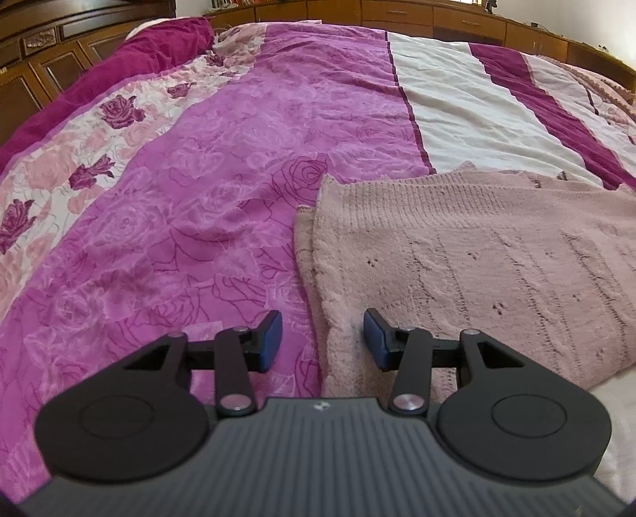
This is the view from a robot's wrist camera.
Q: Okay, pixel (424, 230) versus pixel (254, 158): which one's closer to the camera?
A: Looking at pixel (424, 230) and pixel (254, 158), the camera sits closer to pixel (424, 230).
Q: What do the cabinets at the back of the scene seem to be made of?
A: They seem to be made of brown wood.
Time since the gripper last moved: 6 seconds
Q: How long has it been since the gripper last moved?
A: 6 seconds
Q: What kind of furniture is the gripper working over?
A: A bed
Q: Is pixel (439, 486) nearer to the point the photo was taken from than pixel (485, 136)?
A: Yes
Q: Work out whether the pink garment @ (477, 271) or the bedspread @ (199, 199) is the more distant one.
A: Comparing the pink garment @ (477, 271) with the bedspread @ (199, 199), the object at greater depth is the bedspread.
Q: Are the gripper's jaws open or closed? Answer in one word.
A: Open
Q: Guess how far pixel (312, 137) is from the lens.
A: The depth of pixel (312, 137) is 37 cm.
